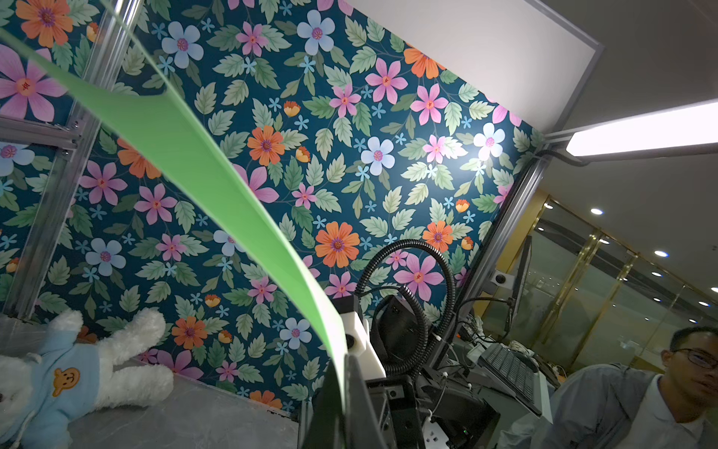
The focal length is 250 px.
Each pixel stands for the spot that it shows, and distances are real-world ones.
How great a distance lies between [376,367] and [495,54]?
733 mm

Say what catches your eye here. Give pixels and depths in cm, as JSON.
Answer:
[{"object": "white teddy bear", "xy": [58, 373], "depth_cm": 41.9}]

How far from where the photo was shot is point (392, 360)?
11.72 inches

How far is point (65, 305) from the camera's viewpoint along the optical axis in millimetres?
625

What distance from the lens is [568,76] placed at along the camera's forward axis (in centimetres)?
65.2

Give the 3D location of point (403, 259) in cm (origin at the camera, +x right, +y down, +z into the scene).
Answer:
(15.4, 8.7, 69.1)

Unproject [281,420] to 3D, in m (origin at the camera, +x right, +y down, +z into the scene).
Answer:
(-0.173, 0.476, 0.655)

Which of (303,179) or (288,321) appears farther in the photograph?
(288,321)

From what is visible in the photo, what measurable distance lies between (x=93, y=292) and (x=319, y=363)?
60.5 centimetres

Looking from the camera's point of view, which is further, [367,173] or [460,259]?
[460,259]

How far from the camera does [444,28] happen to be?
60.5 cm

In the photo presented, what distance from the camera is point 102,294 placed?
630 mm

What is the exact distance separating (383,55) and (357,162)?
243mm

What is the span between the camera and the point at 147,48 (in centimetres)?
55.3

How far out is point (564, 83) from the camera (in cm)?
65.3

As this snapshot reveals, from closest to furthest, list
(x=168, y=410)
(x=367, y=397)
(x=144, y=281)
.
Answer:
(x=367, y=397) < (x=168, y=410) < (x=144, y=281)

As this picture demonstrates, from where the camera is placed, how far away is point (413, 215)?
0.674m

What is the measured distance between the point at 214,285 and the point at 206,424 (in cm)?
28.8
